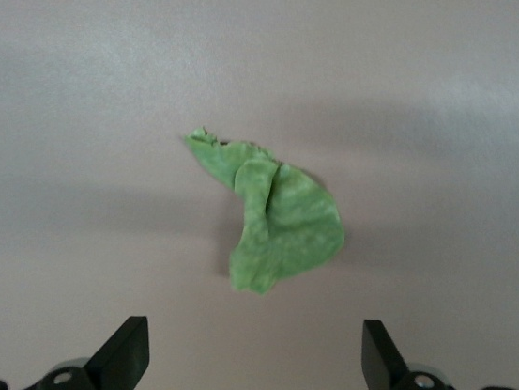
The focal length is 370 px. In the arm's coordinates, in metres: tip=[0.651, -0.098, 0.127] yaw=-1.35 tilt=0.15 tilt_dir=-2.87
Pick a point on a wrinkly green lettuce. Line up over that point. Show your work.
Wrinkly green lettuce: pixel (293, 232)
Going straight down, the gripper lands at: (263, 248)
Error right in the picture ≈ 0.023 m
Error up in the picture ≈ 0.009 m
Picture right, in the arm's axes = (cos(yaw), sin(yaw)) = (cos(-1.35), sin(-1.35)) = (0.219, -0.976)
Picture up, in the arm's axes = (-sin(yaw), cos(yaw)) = (0.976, 0.219)
Move = error right × picture right + error up × picture up = 0.023 × (0.219, -0.976) + 0.009 × (0.976, 0.219) = (0.014, -0.020) m
Goal = tip + move = (0.651, -0.098) + (0.014, -0.020) = (0.665, -0.118) m
Length of the move = √(0.014² + (-0.020)²) = 0.024 m
Lined up before moving (within 0.02 m)? 0.024 ≥ 0.02, so no
